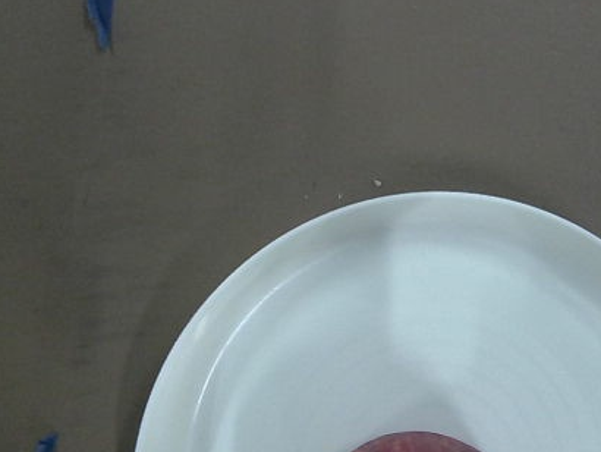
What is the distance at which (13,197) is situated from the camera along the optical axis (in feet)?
0.76

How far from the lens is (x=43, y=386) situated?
0.23m

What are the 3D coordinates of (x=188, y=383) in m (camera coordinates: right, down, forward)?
(-0.034, 0.048, 0.211)

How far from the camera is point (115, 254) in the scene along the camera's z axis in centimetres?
23.0

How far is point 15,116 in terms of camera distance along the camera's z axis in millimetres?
232

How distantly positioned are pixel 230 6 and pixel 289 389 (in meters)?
0.13

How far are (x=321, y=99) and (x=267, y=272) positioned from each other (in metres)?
0.06

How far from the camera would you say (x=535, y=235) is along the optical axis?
20.9cm

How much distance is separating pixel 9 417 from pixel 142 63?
0.407 feet

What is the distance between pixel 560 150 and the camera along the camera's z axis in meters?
0.22

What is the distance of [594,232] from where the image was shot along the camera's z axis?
0.22m

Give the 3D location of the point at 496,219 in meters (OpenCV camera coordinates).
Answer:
(0.061, -0.002, 0.209)

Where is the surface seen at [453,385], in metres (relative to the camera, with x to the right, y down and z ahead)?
(0.049, 0.051, 0.217)

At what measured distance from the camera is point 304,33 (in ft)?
0.75

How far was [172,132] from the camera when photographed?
23.0cm

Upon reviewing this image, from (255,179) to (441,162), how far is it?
6.2cm

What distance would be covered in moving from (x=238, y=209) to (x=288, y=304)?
37mm

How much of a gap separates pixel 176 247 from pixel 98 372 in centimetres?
4.8
